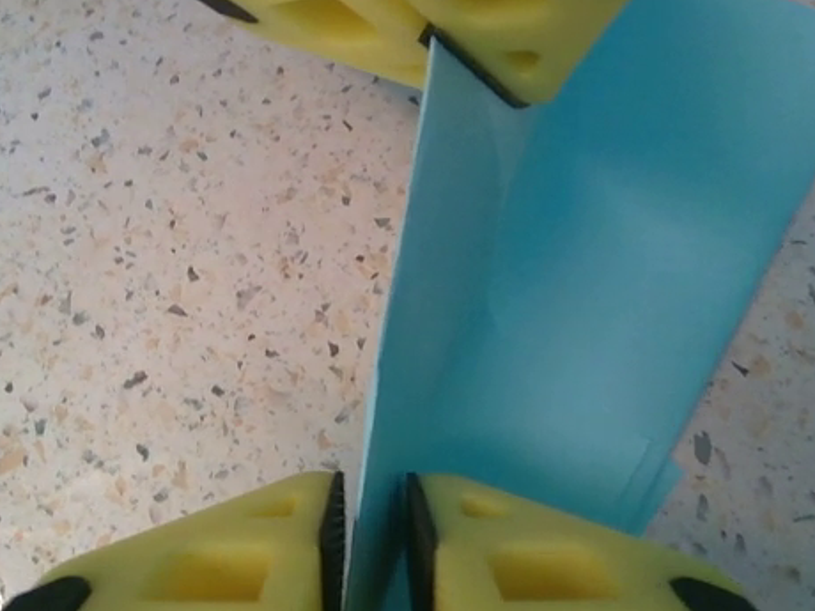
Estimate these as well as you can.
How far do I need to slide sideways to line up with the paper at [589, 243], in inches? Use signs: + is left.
-1.6

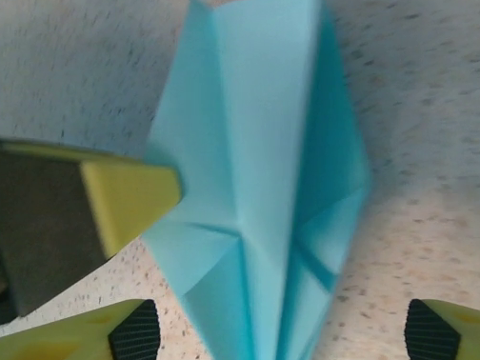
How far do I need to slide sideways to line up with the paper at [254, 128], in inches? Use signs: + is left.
+0.4

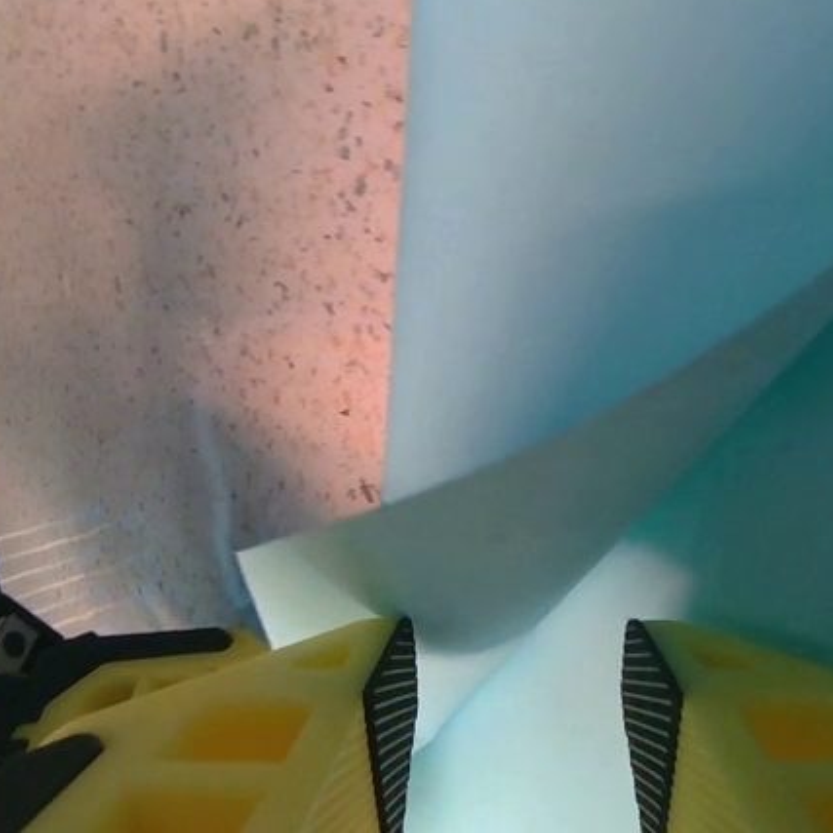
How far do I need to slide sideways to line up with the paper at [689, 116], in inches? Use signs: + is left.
-0.7

